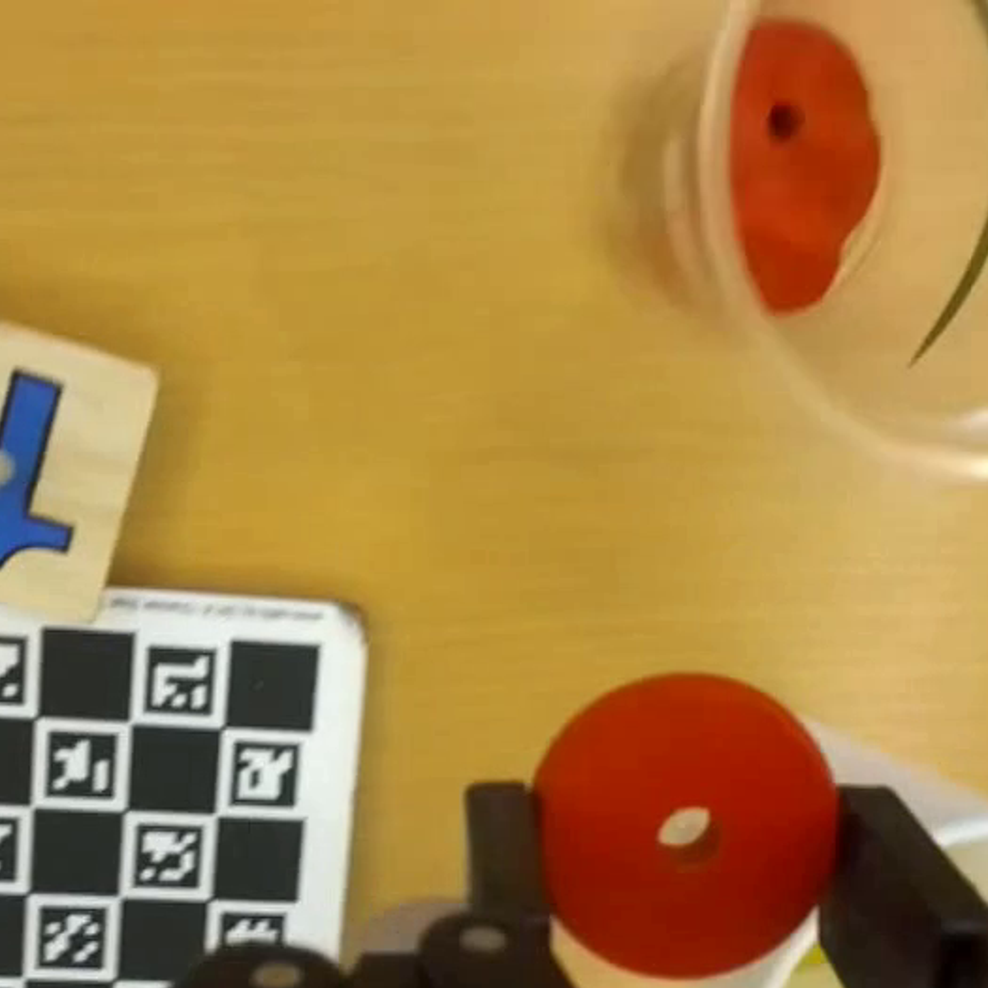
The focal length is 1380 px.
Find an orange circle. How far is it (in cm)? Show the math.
Location: (625, 828)
Edges: (675, 674), (705, 978)
Apparent size = √((705 − 675)² + (978 − 674)²) = 305 px
Physical size ≈ 3.6 cm
Depth = focal length × physical size / apparent size = 1380 × 3.6 / 305 = 16.3 cm
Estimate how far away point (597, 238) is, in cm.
29.2
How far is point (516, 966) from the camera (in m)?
0.122
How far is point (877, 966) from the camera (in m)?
0.150
